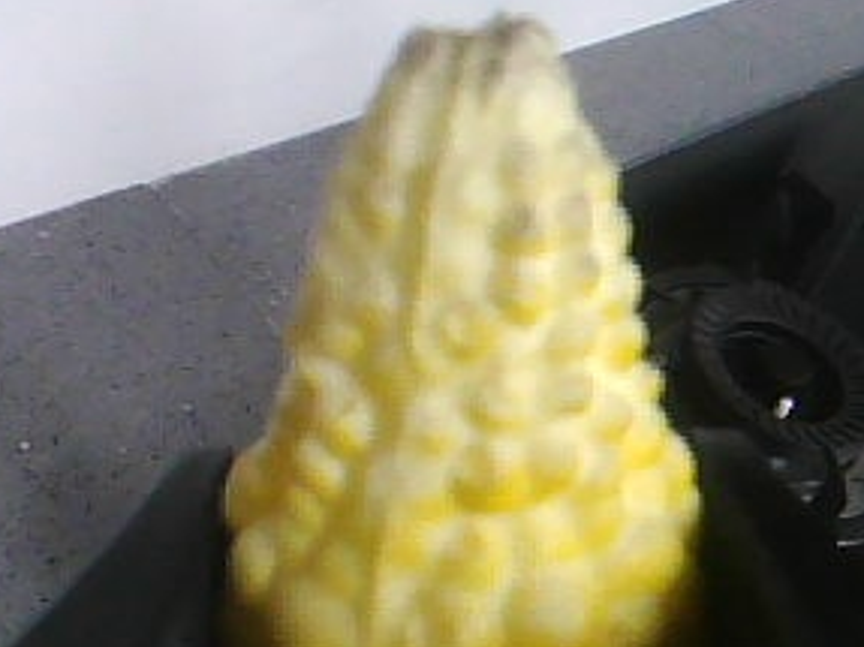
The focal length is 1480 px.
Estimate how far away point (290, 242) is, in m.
0.72
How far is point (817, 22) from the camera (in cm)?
107.4
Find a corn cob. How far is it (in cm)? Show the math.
Location: (465, 410)
Edge pixels: (227, 482), (696, 482)
Span in pixels = 696 - 227 = 469 px
True span: about 3.4 cm
Depth = focal length * true span / span in pixels = 1480 * 3.4 / 469 = 10.7 cm
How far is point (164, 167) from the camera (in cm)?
72.5
